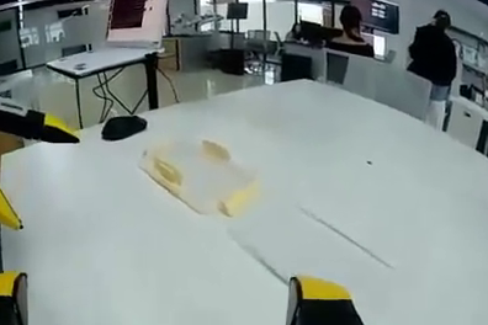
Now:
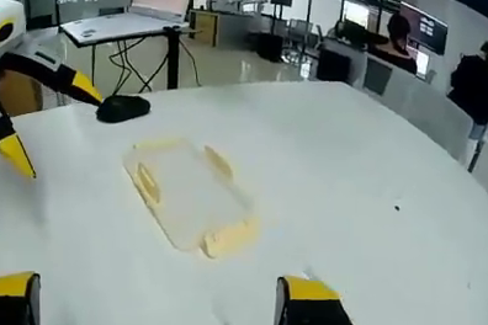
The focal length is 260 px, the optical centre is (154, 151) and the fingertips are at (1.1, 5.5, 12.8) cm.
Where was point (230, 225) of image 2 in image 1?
[239, 192]
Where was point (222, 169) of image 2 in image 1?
[220, 155]
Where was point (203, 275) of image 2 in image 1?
[225, 227]
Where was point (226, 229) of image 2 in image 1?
[236, 195]
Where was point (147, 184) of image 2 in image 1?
[167, 173]
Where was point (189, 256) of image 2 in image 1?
[211, 217]
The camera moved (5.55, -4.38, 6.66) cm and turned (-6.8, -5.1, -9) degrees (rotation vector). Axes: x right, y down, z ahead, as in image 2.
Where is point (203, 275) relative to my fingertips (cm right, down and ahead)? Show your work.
In image 1: (225, 227)
Lens distortion: too large to triangulate
Estimated depth ~ 21.6 cm
Right of the camera ~ 4.5 cm
Down from the camera ~ 11.3 cm
From the fingertips = (right, down, depth) - fingertips = (4.5, 11.3, 21.6) - (1.1, 5.5, 12.8) = (3.4, 5.8, 8.8) cm
Would closing now pinch that exact spot? no
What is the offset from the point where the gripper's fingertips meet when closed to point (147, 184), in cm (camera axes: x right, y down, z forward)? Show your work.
In image 1: (167, 173)
Lens distortion: small
With the camera's turn undone = (167, 173) rotated by (6.8, 5.1, 9) degrees = (189, 146)
Parallax in x = 189 - 147 = 42 px
Pixels from centre = 189 - 154 = 35 px
Depth = (focal length * move right - pixels from centre * move ahead) / parallax = (260 * 5.55 - 35 * 6.66) / 42 = (1443 - 233.1) / 42 = 1209.9 / 42 = 28.8 cm
Right of the camera = (x - centre x) * depth / focal length = (147 - 154) * 28.8 / 260 = -0.8 cm
Down from the camera = (y - centre y) * depth / focal length = (184 - 151) * 28.8 / 260 = 3.7 cm
From the fingertips = (right, down, depth) - fingertips = (-0.8, 3.7, 28.8) - (1.1, 5.5, 12.8) = (-1.9, -1.8, 16.0) cm
Would closing now pinch that exact spot? no
